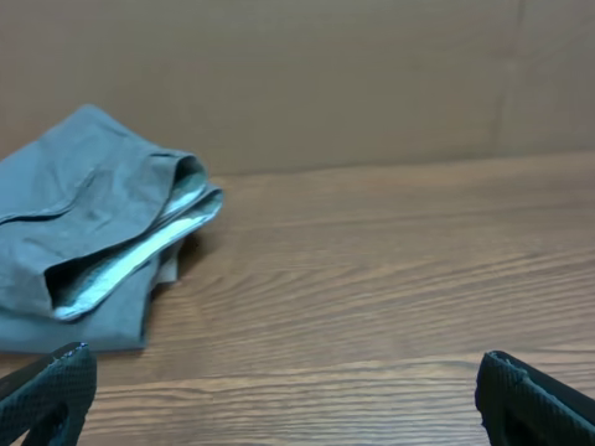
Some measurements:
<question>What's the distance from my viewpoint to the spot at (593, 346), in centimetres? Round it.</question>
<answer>~31 cm</answer>
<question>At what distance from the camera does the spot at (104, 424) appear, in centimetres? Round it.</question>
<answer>~26 cm</answer>
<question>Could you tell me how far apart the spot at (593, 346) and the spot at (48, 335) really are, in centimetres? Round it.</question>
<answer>~41 cm</answer>
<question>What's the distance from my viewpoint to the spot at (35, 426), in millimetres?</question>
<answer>~76 mm</answer>
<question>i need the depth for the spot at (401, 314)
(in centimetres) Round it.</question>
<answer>~35 cm</answer>
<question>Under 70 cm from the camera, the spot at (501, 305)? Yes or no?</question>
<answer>yes</answer>
